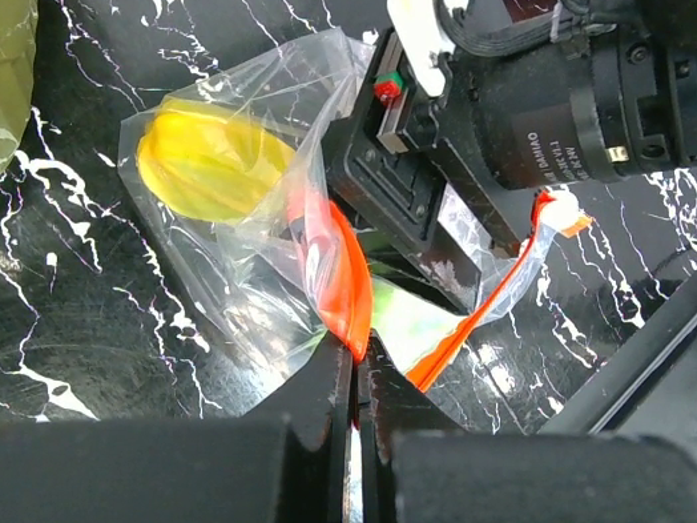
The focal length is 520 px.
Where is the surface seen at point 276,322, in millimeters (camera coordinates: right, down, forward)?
(-40, 34, 292)

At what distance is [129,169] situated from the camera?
285 millimetres

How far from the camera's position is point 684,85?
5.15 inches

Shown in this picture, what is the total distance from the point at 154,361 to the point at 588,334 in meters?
0.300

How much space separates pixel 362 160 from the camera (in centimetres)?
15.2

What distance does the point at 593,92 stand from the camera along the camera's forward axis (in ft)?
0.478

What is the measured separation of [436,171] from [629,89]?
64 millimetres

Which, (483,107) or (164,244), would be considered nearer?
(483,107)

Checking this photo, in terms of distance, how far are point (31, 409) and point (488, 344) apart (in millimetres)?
268

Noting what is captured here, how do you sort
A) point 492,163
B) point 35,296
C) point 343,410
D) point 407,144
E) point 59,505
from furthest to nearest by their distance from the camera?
point 35,296, point 492,163, point 407,144, point 343,410, point 59,505

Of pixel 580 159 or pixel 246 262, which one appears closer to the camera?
pixel 580 159

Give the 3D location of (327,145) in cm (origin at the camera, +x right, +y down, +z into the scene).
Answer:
(-0.6, -3.5, 15.7)

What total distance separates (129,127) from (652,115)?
0.833 feet

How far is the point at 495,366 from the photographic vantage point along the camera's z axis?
348 mm

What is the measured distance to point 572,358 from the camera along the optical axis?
1.217 feet

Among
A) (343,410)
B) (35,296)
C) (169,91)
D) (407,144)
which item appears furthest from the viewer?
(169,91)

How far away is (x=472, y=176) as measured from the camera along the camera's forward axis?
16.7 centimetres

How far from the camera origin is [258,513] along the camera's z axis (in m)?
0.032

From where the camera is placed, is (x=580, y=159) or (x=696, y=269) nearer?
(x=580, y=159)

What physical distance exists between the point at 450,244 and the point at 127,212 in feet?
0.591

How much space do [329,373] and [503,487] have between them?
0.242 ft

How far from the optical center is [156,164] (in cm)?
27.2

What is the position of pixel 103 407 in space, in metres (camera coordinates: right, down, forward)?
(-0.125, 0.074, 0.264)
